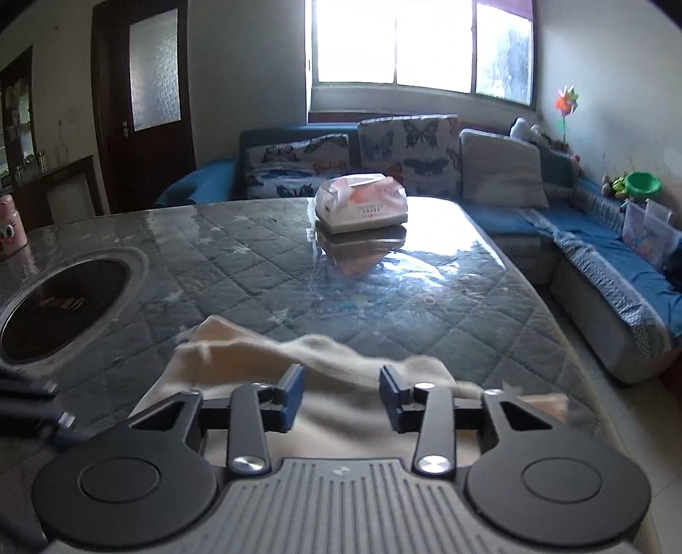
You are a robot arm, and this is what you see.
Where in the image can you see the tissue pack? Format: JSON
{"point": [362, 209]}

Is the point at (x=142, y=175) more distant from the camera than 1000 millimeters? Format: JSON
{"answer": true}

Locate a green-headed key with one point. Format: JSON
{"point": null}

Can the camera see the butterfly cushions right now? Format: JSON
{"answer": true}

